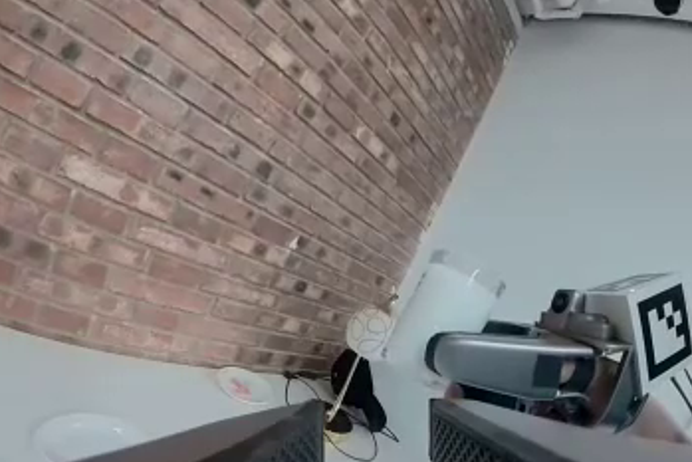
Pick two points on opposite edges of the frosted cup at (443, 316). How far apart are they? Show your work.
Physical size ≈ 7.6 cm
Edge pixels: (413, 372), (472, 264)
Apparent size = √((472 - 413)² + (372 - 264)²) = 123 px
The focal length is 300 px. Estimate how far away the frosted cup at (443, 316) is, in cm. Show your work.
Distance = focal length · physical size / apparent size = 300 · 7.6 / 123 = 18.5 cm
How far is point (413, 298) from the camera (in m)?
0.19
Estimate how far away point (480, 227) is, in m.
1.09
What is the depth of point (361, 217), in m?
0.93
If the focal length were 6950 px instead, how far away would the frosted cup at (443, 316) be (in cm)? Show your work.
Distance = focal length · physical size / apparent size = 6950 · 7.6 / 123 = 429.4 cm
